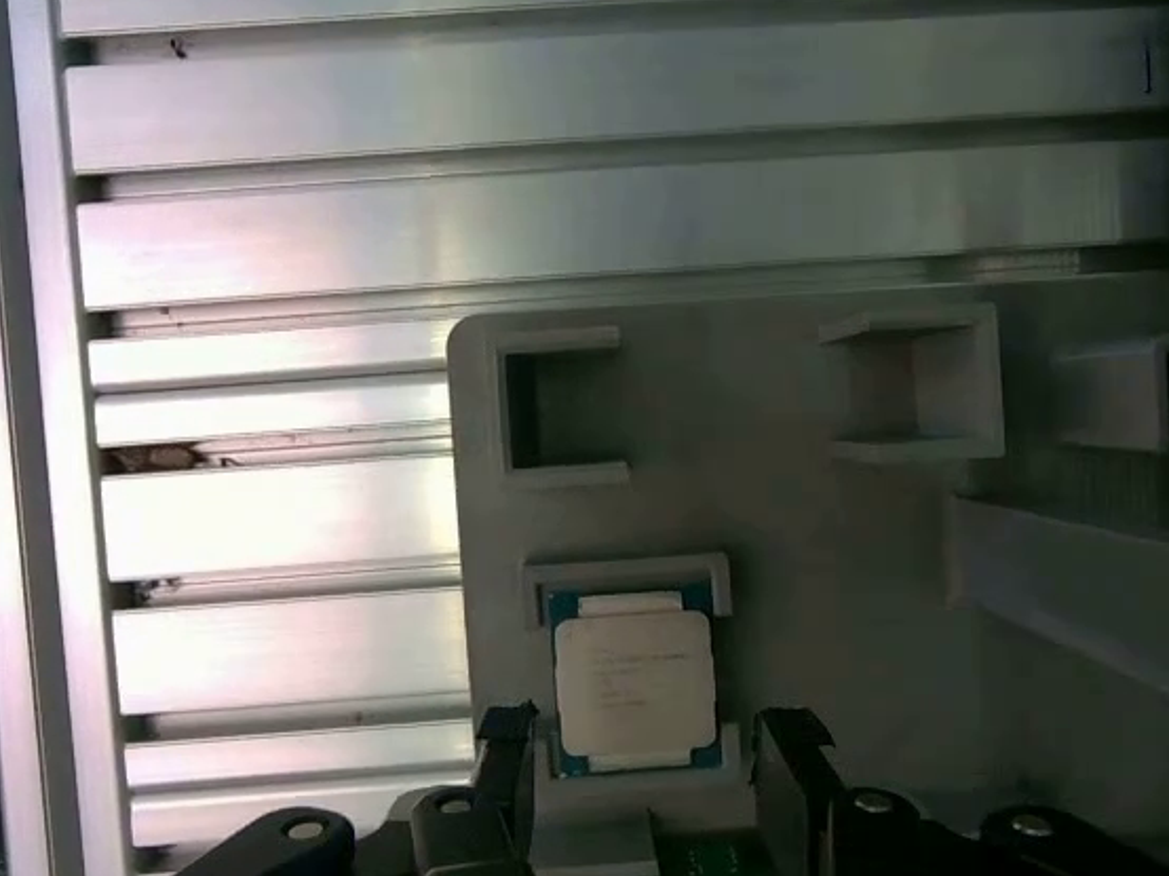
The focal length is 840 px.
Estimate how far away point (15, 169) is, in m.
0.240
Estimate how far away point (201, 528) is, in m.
0.243
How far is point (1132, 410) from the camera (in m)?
0.213
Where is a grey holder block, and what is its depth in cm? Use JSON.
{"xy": [925, 370], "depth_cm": 23.2}
